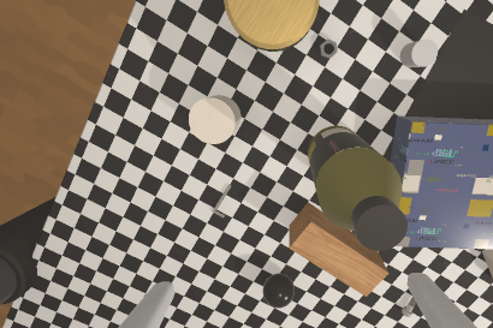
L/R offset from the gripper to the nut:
right: 49 millimeters
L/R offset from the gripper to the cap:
right: 125 millimeters
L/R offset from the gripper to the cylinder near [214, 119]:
left: 70 millimeters
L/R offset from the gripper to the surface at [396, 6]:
right: 109 millimeters
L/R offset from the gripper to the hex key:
left: 78 millimeters
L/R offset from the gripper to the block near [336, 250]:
right: 53 millimeters
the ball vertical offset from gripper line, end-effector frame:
down: 173 millimeters
